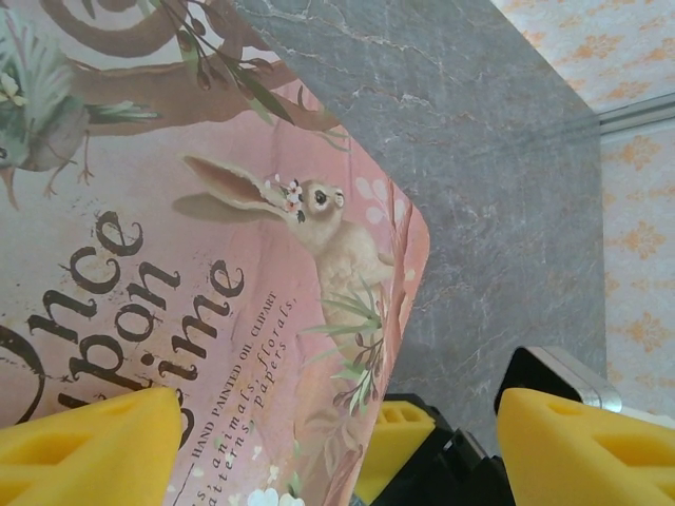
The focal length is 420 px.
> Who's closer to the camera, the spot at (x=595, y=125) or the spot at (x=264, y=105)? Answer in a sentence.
Of the spot at (x=264, y=105) and the spot at (x=595, y=125), the one nearer the lens is the spot at (x=264, y=105).
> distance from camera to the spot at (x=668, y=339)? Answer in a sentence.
The depth of the spot at (x=668, y=339) is 23.7 inches.
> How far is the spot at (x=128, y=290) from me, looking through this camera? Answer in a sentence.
The z-distance from the camera to the spot at (x=128, y=290) is 3.6 inches.
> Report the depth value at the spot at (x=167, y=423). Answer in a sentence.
The range from the camera to the spot at (x=167, y=423) is 3.5 inches.
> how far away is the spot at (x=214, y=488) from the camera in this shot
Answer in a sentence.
The spot at (x=214, y=488) is at a depth of 4.0 inches.
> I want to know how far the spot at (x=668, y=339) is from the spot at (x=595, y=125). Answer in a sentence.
As the crow flies, the spot at (x=668, y=339) to the spot at (x=595, y=125) is 13.1 inches.
